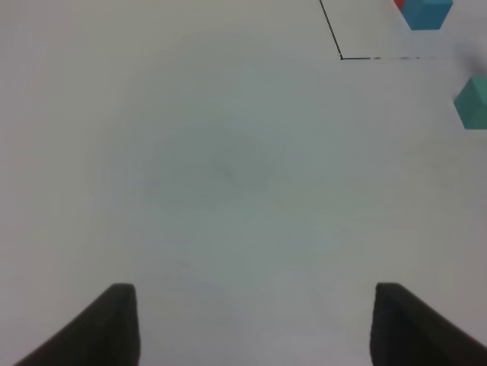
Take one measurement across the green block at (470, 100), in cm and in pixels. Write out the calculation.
Real size ≈ 5.3 cm
Opposite edges: (470, 78), (470, 129)
Apparent size = 129 - 78 = 51 px
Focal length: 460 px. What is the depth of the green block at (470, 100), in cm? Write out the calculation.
Depth = focal length * real size / apparent size = 460 * 5.3 / 51 = 47.8 cm
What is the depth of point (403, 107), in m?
0.505
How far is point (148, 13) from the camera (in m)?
0.553
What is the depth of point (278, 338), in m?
0.347
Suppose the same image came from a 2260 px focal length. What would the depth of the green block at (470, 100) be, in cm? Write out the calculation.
Depth = focal length * real size / apparent size = 2260 * 5.3 / 51 = 234.9 cm
